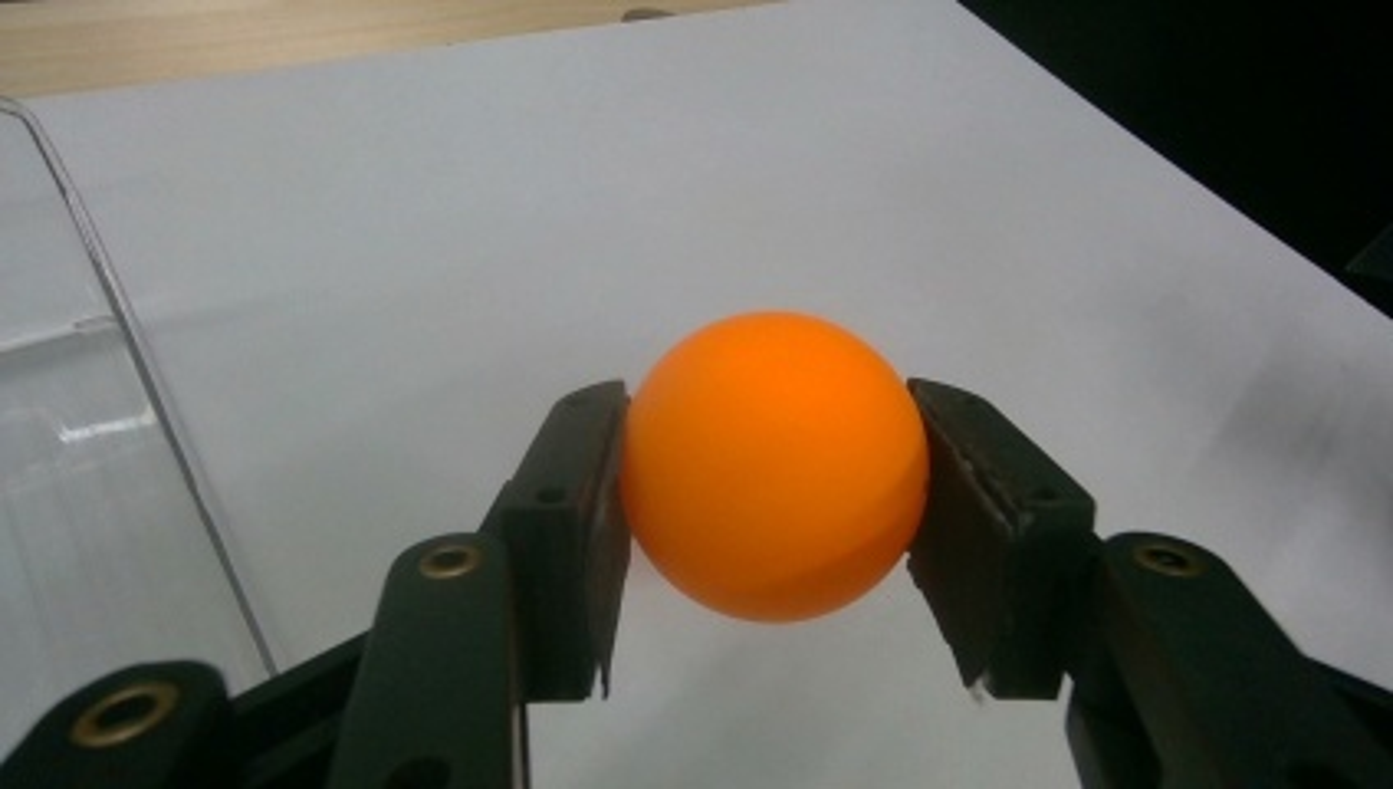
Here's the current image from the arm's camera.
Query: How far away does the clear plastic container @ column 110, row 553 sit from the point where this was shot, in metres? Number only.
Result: 0.184
